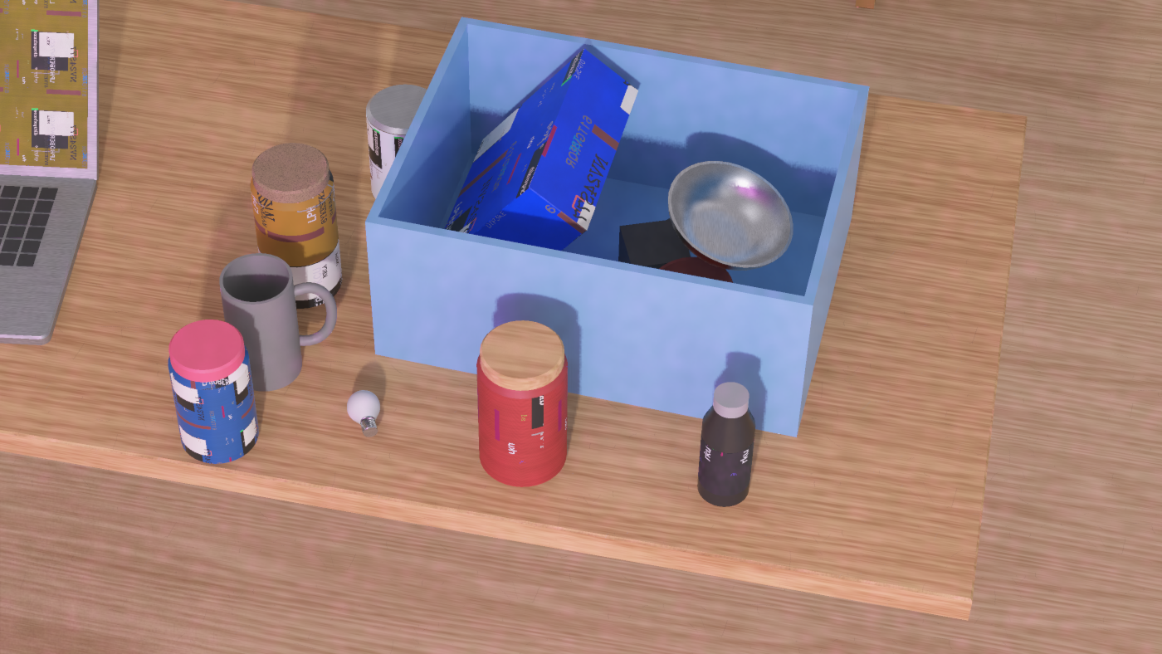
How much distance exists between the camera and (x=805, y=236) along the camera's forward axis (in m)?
2.222

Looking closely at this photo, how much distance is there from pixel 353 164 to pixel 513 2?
1.446 metres

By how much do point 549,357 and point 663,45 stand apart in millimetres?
1774

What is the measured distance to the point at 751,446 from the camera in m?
1.945

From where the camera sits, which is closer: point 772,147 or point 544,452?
point 544,452

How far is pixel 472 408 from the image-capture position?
81.17 inches

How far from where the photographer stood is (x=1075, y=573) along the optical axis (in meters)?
2.881

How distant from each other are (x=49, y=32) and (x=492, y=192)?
490 mm

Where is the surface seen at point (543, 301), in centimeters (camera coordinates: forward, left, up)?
(200.1, 3.4, 2.2)

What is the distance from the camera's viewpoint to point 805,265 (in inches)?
86.34

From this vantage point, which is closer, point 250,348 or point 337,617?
point 250,348

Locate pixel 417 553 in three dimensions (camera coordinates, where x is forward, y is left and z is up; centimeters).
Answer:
(289.0, 20.9, -29.1)

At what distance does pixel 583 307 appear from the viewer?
199.3 centimetres

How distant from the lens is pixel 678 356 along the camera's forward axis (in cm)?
200.7

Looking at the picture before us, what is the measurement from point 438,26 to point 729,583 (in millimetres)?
1197

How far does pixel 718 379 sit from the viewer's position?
6.611 ft
